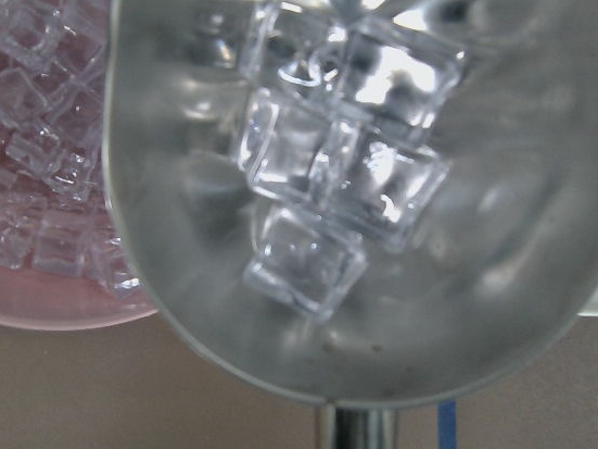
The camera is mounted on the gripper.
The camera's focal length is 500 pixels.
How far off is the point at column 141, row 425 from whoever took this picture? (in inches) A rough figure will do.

12in

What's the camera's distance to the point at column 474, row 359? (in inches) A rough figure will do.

4in

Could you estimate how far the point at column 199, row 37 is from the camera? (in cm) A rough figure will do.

12cm

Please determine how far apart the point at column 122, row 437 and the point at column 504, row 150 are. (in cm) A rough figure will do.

28cm

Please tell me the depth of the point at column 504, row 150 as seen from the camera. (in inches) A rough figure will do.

4in

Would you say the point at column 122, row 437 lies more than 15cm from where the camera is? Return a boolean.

true

